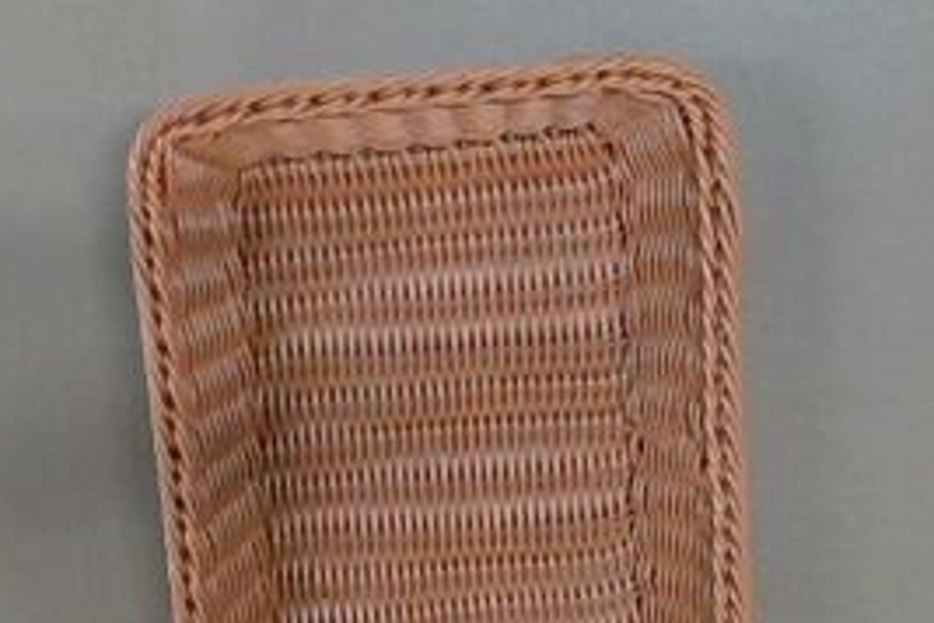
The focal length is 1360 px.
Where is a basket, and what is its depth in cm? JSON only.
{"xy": [439, 299], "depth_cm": 60.8}
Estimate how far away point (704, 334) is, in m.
0.551
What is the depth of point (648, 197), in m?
0.580
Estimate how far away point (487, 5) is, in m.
0.590
